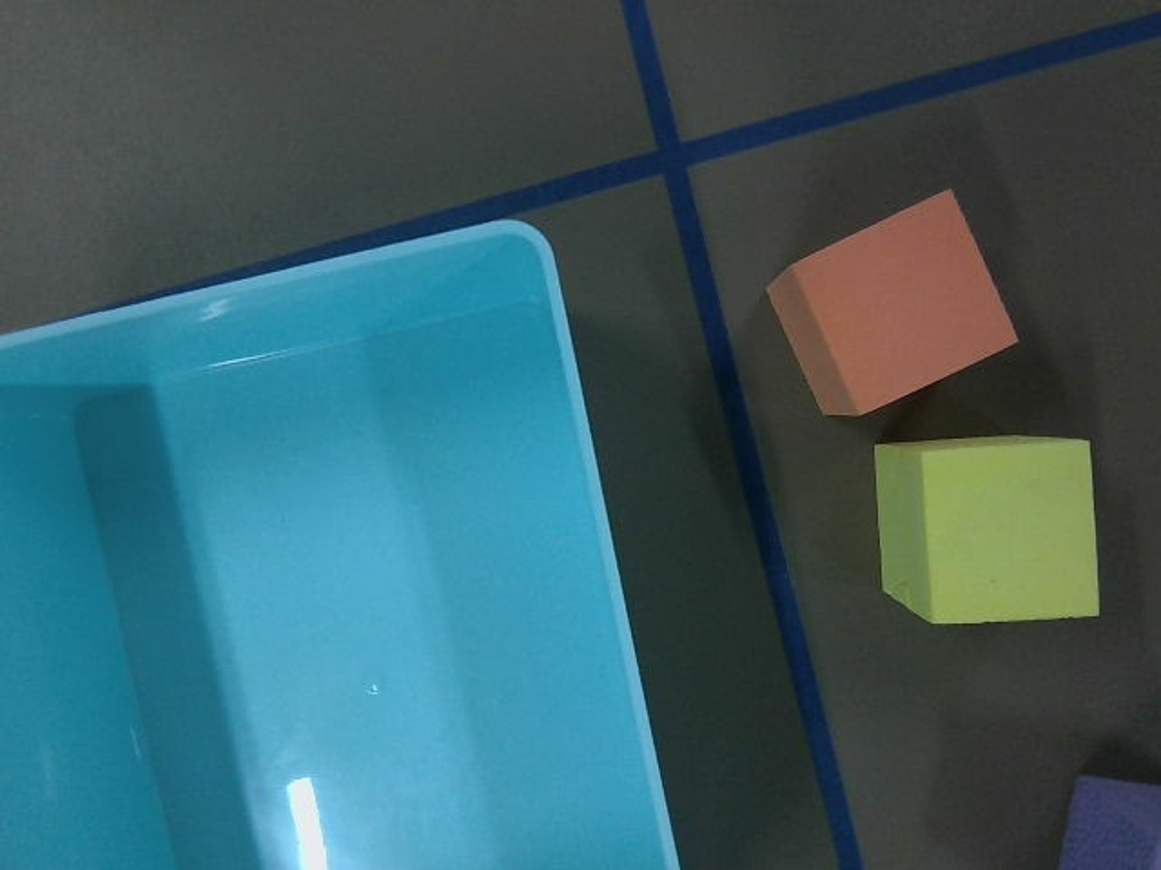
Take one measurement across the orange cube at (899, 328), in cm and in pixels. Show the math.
Physical size: about 6.1 cm
Opposite edges: (855, 233), (926, 386)
Apparent size = sqrt((926 - 855)^2 + (386 - 233)^2) = 169 px
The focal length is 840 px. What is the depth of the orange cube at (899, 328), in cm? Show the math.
Depth = focal length * physical size / apparent size = 840 * 6.1 / 169 = 30.3 cm
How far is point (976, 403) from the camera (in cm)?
35.7
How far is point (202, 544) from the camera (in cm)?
37.3
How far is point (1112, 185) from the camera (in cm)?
35.1
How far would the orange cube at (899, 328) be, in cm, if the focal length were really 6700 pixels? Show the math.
Depth = focal length * physical size / apparent size = 6700 * 6.1 / 169 = 241.8 cm
